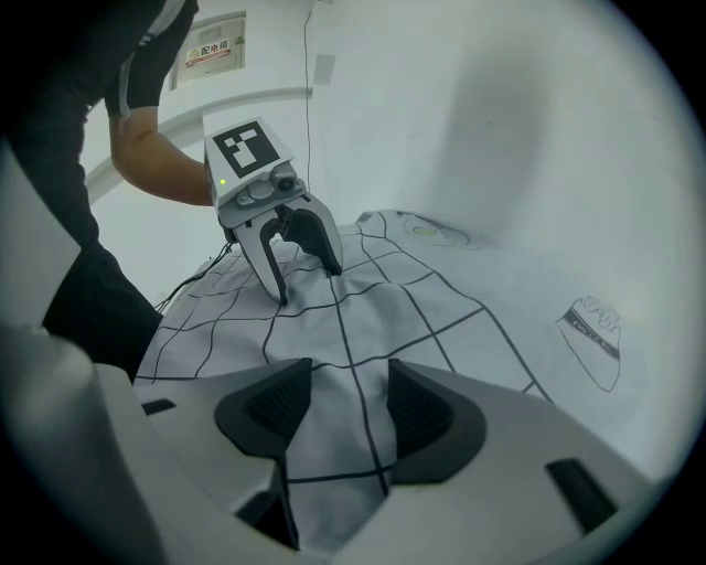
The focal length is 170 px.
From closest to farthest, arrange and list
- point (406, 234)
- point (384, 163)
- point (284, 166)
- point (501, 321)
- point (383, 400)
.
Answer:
1. point (383, 400)
2. point (501, 321)
3. point (284, 166)
4. point (406, 234)
5. point (384, 163)

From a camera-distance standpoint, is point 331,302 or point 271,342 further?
point 331,302

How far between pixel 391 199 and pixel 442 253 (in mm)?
395

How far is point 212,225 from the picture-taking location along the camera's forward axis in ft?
3.00

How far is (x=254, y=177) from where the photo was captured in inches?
5.12

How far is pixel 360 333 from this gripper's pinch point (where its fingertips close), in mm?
31

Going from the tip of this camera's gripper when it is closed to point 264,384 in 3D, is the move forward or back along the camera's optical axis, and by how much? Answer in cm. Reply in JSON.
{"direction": "back", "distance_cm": 4.7}

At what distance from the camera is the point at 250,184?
13.9 cm

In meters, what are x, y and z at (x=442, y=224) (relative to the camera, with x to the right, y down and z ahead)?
(0.210, -0.131, 0.354)

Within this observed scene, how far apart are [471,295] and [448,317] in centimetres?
5.1

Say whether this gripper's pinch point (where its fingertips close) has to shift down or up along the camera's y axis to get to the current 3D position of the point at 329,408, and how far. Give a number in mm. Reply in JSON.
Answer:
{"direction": "down", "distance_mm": 38}

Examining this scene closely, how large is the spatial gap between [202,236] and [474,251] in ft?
4.78

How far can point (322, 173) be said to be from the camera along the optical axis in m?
0.96

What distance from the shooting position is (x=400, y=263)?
21.4 cm

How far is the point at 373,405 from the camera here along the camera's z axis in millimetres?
101

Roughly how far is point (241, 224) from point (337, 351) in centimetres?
15.4

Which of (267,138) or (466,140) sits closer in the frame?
(267,138)

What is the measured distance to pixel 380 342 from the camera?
5.29 inches

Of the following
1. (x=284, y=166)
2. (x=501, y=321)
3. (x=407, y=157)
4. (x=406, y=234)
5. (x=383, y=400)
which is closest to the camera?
(x=383, y=400)

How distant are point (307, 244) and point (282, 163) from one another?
10.7cm

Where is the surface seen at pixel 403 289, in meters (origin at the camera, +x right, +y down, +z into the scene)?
(0.050, 0.009, 0.163)

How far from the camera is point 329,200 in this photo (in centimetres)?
102.9

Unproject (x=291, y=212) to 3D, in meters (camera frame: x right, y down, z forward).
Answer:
(-0.072, -0.079, 0.180)

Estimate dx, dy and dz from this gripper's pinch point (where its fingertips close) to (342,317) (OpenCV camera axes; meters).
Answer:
(-0.003, -0.020, 0.041)

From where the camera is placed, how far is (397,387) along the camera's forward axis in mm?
78

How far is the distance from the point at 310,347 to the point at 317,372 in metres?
0.02

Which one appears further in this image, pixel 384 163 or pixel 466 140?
pixel 384 163
